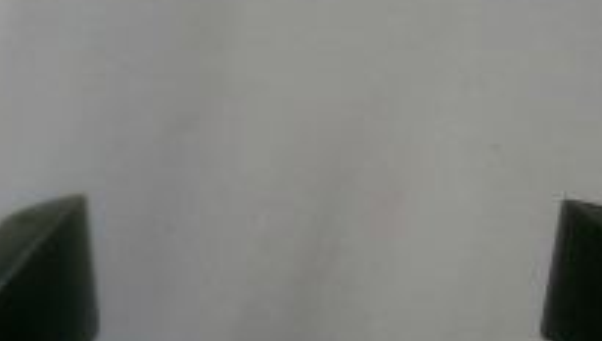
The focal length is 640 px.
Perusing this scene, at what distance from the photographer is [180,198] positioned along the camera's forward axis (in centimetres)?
19.2

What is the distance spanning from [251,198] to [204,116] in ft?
0.09

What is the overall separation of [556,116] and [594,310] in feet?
0.37

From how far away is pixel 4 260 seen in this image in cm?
7.7

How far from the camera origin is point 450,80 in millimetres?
194

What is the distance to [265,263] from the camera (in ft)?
0.63

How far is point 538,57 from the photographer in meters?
0.20

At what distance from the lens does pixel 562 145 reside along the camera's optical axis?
0.640 feet

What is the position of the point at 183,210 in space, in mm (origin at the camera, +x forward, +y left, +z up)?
(192, 36, -12)

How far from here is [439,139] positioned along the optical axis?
0.19 meters

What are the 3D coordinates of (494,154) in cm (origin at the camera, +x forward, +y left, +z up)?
(19.4, -5.7, 0.5)

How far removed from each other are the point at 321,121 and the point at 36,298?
0.12 metres

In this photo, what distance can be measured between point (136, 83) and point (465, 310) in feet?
0.40

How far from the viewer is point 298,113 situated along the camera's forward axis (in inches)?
7.60

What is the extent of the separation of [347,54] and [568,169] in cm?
7.4

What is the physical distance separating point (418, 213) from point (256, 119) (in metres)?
0.06

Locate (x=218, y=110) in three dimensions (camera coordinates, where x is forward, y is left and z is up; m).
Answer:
(0.192, 0.025, 0.018)

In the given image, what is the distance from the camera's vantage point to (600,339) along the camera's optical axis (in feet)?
0.30
